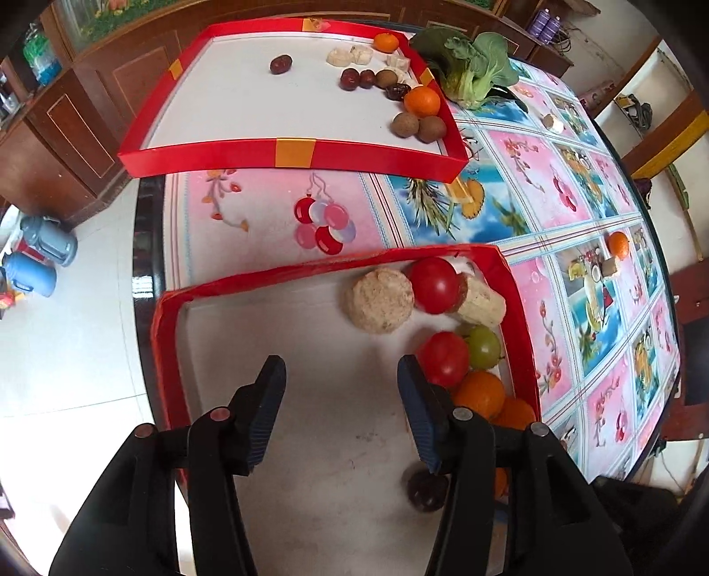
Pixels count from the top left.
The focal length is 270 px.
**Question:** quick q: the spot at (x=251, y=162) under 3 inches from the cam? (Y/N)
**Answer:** N

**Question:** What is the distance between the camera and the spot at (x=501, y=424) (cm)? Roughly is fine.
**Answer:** Somewhere near 13 centimetres.

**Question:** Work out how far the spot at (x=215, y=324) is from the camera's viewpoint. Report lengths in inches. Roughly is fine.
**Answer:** Depth: 6 inches.

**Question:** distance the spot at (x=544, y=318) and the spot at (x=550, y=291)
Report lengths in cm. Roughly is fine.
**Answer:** Roughly 3 centimetres.

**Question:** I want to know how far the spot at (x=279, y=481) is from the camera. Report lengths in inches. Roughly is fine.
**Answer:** The camera is 5 inches from the spot at (x=279, y=481).

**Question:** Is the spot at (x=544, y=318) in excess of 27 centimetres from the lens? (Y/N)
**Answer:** N

